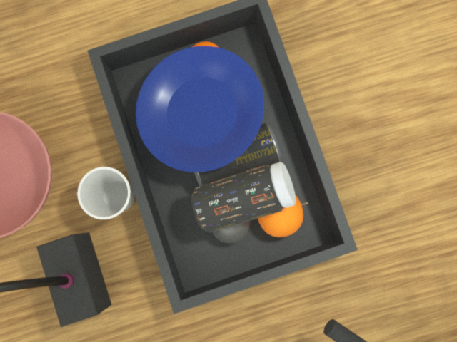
Operator: how far is the cup near (105, 193) from the jar near (243, 197) in real life
Report lengths in cm.
Robot: 23.7
Operator: What distance is the plate near (200, 109) from the camera at (cm)?
Robot: 72.6
Operator: Which is closer: the jar near (243, 197), the cup near (105, 193)?
Robot: jar
Operator: Using depth, how far is the spot at pixel (335, 306) from the plate near (200, 109) (cm)?
Robot: 34.9
